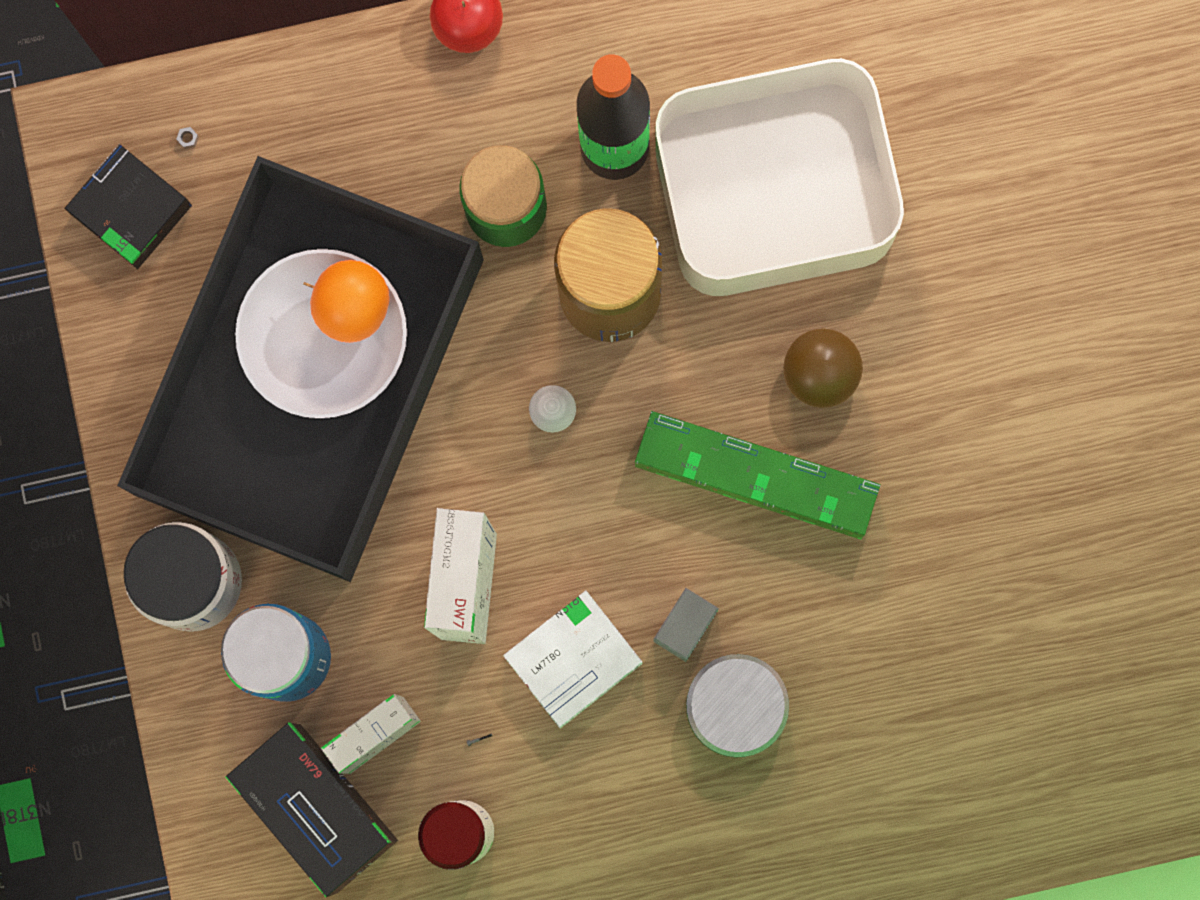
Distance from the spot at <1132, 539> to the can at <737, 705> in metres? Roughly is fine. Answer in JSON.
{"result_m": 0.4}

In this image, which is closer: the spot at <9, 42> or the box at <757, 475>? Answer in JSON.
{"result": "box at <757, 475>"}

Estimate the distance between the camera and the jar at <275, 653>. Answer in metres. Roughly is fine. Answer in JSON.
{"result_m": 2.0}

